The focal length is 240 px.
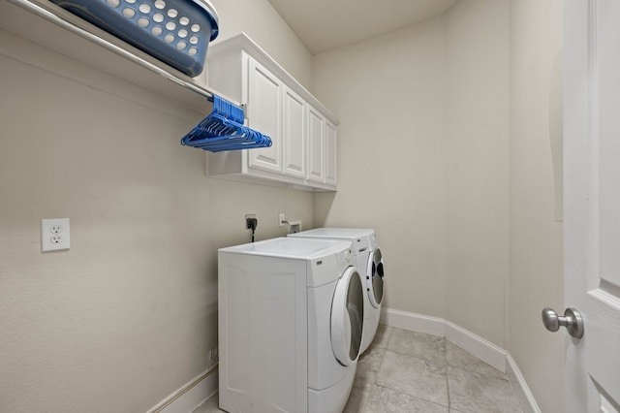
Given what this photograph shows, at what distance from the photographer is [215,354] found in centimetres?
161

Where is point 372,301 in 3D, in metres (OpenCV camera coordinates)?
(0.50, 0.75, 1.94)

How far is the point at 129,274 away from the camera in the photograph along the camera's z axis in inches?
46.5

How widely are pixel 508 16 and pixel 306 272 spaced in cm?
238

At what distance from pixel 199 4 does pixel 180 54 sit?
0.20 meters

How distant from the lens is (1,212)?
32.6 inches

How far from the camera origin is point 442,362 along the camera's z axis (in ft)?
6.26

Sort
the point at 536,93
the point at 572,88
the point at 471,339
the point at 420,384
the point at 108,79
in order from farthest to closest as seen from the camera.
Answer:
1. the point at 471,339
2. the point at 420,384
3. the point at 536,93
4. the point at 108,79
5. the point at 572,88

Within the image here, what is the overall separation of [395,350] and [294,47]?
3101 mm

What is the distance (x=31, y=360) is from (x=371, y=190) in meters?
2.55

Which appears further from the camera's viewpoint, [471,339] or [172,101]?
[471,339]

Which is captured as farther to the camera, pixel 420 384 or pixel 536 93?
pixel 420 384

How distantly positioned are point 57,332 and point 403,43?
10.8ft

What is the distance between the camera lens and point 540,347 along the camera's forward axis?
128cm

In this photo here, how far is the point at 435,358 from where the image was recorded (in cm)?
196

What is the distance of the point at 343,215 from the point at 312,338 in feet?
5.80

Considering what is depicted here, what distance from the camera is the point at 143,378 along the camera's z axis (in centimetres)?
122

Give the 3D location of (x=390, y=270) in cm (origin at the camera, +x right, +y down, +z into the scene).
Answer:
(85, 68, 257)

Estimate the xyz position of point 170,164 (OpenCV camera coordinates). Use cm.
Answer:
(-79, -24, 139)

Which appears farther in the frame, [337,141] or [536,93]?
[337,141]

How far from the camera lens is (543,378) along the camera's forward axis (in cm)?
123

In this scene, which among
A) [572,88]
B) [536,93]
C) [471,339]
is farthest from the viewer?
[471,339]

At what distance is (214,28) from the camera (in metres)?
1.10
